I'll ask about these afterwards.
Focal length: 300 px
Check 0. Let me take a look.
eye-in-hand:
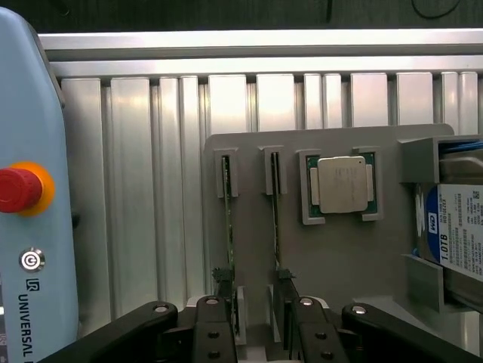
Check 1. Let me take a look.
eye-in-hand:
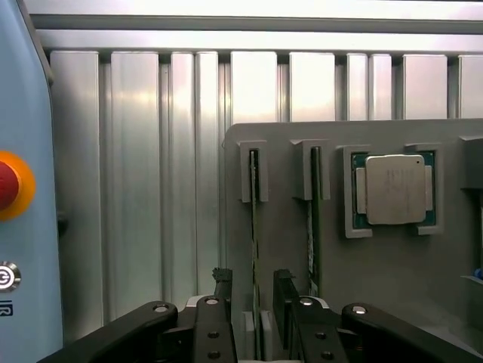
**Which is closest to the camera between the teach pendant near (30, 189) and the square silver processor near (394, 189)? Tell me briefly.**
The teach pendant sits closer.

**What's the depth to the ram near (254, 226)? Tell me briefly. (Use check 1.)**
Estimated at 6.9 inches.

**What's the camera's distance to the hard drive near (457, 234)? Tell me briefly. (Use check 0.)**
It's 7.7 inches away.

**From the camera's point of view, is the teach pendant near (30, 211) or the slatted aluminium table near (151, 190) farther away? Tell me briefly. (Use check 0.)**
Farther: the slatted aluminium table

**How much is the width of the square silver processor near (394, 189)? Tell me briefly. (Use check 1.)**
1.5 inches, roughly.

